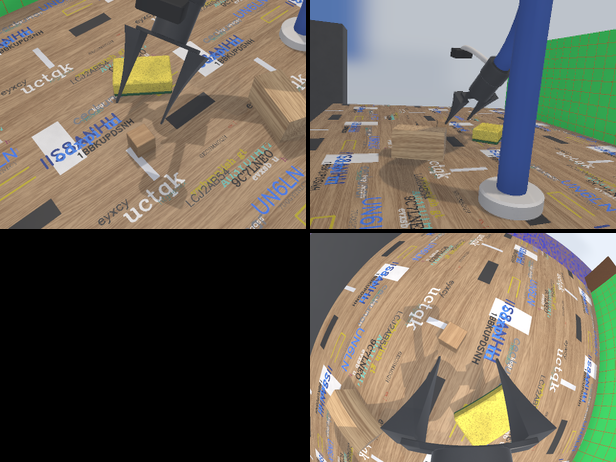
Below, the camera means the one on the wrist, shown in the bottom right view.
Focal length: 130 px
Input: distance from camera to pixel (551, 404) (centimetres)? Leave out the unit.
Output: 21.0
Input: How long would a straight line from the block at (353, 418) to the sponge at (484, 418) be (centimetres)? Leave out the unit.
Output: 20.7
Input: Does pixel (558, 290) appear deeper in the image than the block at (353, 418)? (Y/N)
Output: Y.
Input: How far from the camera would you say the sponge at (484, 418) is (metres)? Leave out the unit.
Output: 0.165
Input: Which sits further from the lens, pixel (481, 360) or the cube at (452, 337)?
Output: pixel (481, 360)
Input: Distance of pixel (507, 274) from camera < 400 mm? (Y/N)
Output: Y.
